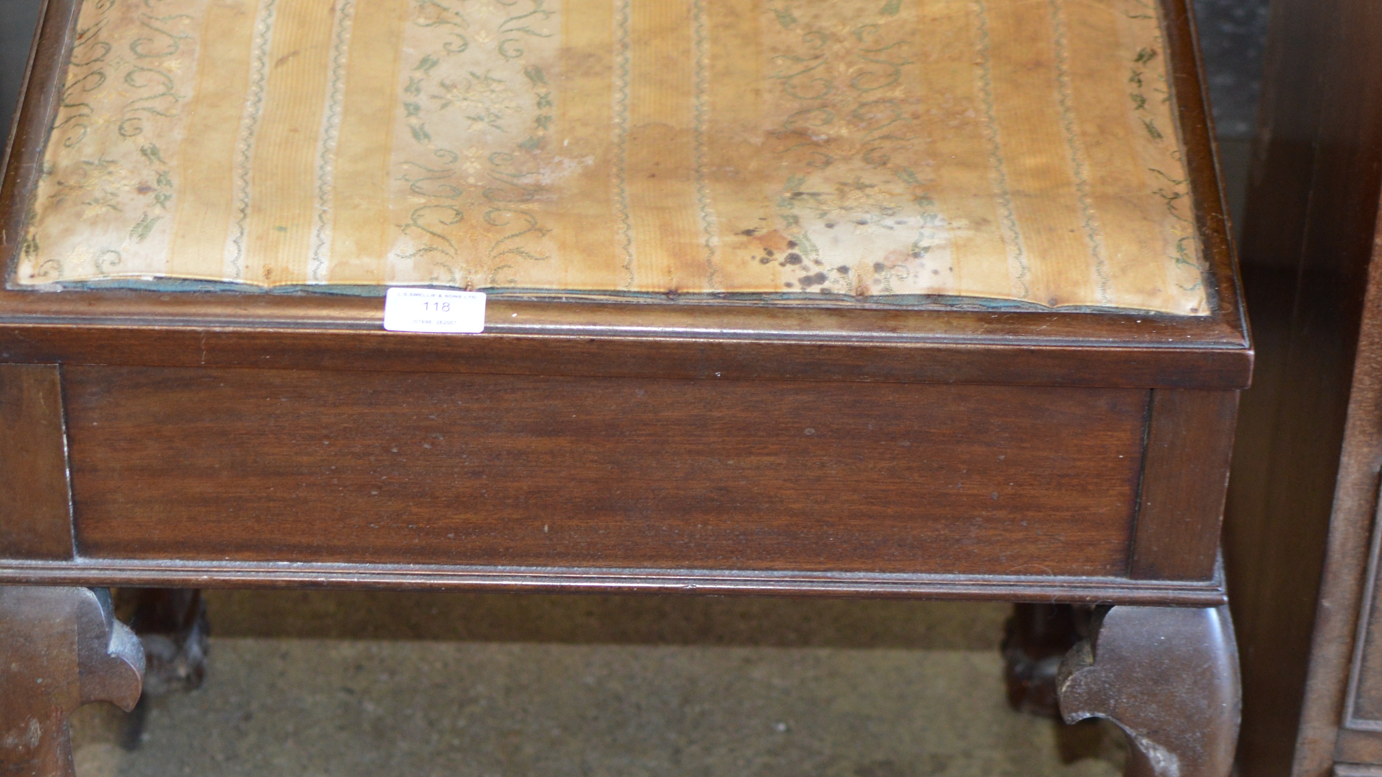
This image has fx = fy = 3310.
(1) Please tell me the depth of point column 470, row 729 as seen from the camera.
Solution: approximately 1.88 m
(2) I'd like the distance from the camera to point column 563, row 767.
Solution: approximately 1.85 m
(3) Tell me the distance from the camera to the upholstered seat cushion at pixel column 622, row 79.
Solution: approximately 1.40 m
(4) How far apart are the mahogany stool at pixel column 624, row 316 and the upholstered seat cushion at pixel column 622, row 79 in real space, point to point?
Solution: approximately 0.14 m
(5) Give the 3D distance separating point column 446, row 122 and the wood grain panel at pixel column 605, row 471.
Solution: approximately 0.16 m
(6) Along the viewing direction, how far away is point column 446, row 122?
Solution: approximately 1.37 m
